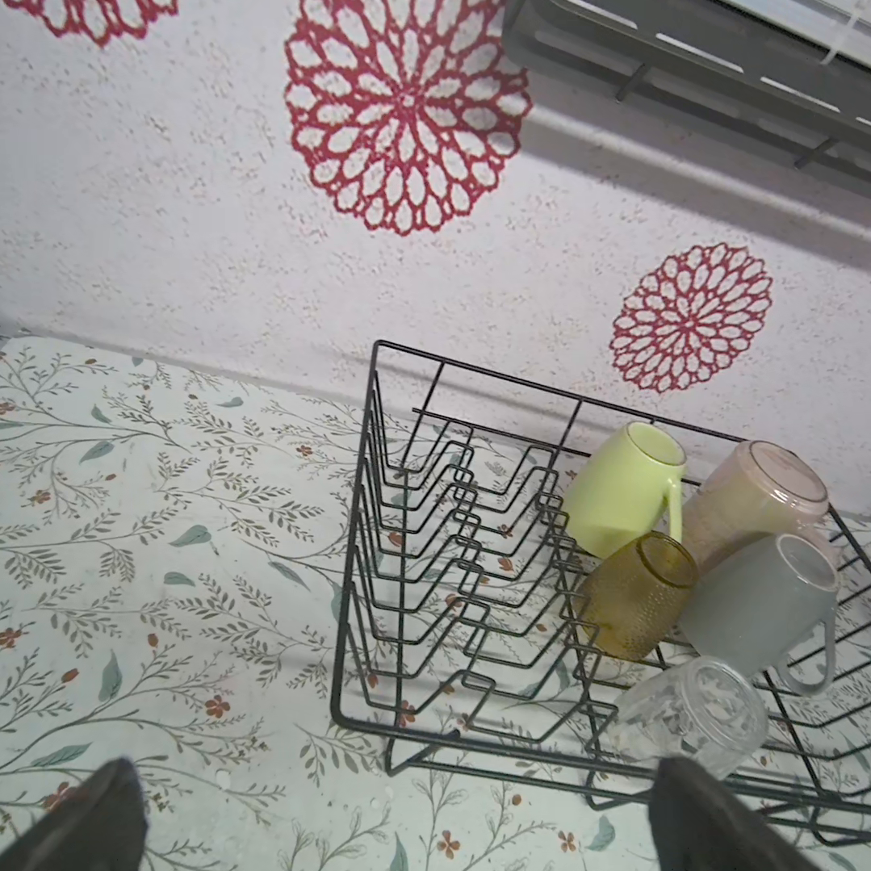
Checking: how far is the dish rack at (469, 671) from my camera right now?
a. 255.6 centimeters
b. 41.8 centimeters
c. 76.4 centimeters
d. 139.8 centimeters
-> b
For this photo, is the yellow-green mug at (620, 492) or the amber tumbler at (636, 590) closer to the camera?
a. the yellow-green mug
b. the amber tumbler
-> b
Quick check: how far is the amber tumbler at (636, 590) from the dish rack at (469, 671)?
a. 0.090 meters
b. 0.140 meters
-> b
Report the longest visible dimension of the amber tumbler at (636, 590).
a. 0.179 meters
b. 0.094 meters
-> b
